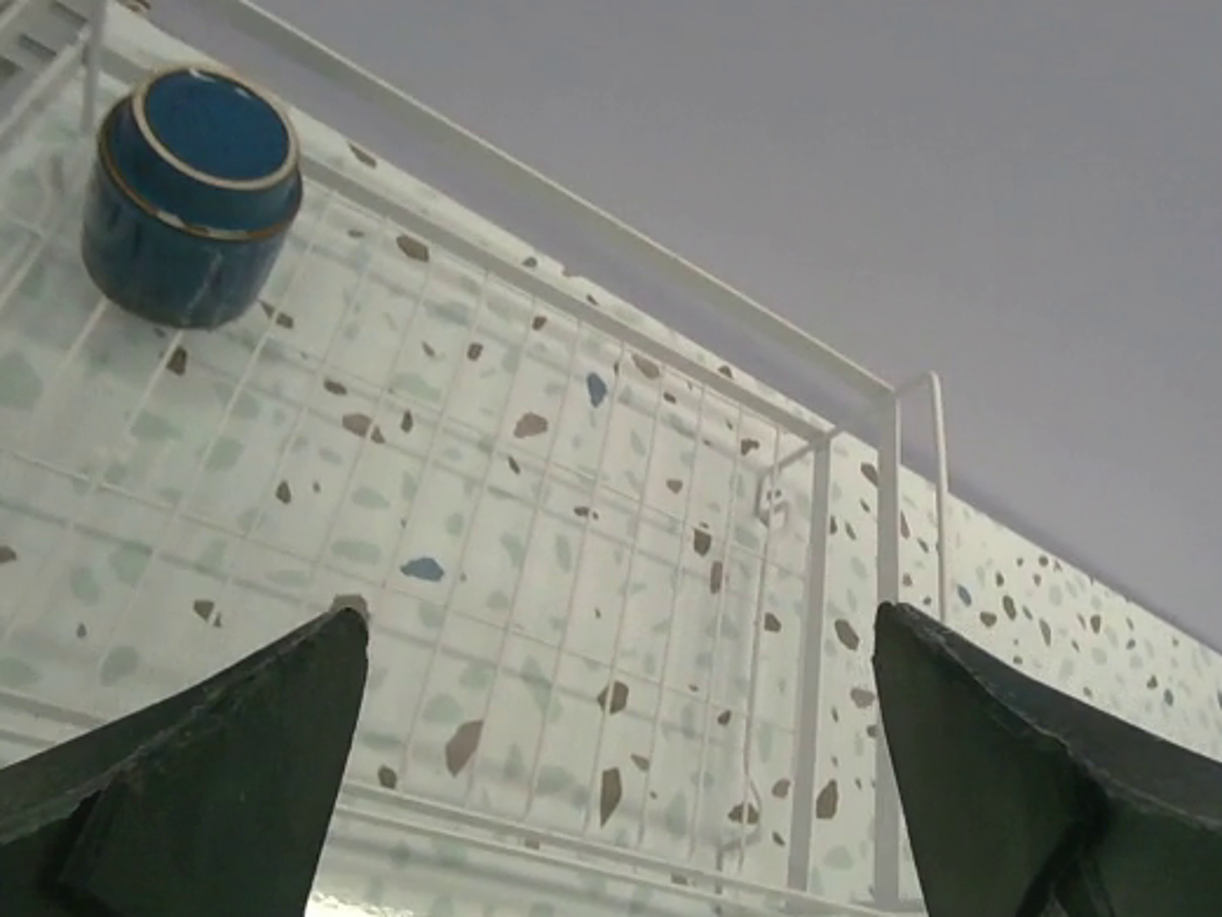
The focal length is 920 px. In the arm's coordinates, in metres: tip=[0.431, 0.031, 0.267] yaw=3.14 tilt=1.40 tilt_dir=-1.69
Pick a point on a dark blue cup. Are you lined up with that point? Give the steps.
Dark blue cup: pixel (195, 186)
Spot straight below the gripper: (256, 828)
Error right in the picture ≈ -0.081 m
Error up in the picture ≈ 0.170 m
Picture right, in the arm's axes = (cos(yaw), sin(yaw)) = (cos(3.14), sin(3.14)) = (-1.000, 0.002)
Picture up, in the arm's axes = (-sin(yaw), cos(yaw)) = (-0.002, -1.000)
Move = error right · picture right + error up · picture up = -0.081 · (-1.000, 0.002) + 0.170 · (-0.002, -1.000) = (0.081, -0.170) m
Goal = tip + move = (0.431, 0.031) + (0.081, -0.170) = (0.512, -0.139) m
Distance to move = √(0.081² + (-0.170)²) = 0.188 m
Lined up (within 0.02 m)? 0.188 ≥ 0.02, so no
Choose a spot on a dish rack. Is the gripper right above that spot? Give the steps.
Dish rack: pixel (127, 519)
Spot straight below the gripper: (256, 828)
Error right in the picture ≈ -0.070 m
Error up in the picture ≈ 0.106 m
Picture right, in the arm's axes = (cos(yaw), sin(yaw)) = (cos(3.14), sin(3.14)) = (-1.000, 0.002)
Picture up, in the arm's axes = (-sin(yaw), cos(yaw)) = (-0.002, -1.000)
Move = error right · picture right + error up · picture up = -0.070 · (-1.000, 0.002) + 0.106 · (-0.002, -1.000) = (0.070, -0.106) m
Goal = tip + move = (0.431, 0.031) + (0.070, -0.106) = (0.501, -0.075) m
Distance to move = √(0.070² + (-0.106)²) = 0.127 m
Lined up (within 0.02 m)? 0.127 ≥ 0.02, so no
